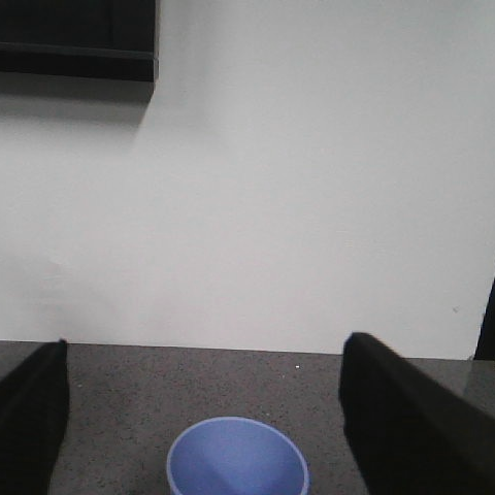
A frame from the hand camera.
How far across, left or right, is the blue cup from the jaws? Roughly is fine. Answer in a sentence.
I need to move sideways to line up with the blue cup, and the move is 0.02 m to the right.
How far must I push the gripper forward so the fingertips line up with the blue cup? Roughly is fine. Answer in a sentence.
Projected onto the approach axis, the distance from the fingertips to the blue cup comes to 0.16 m.
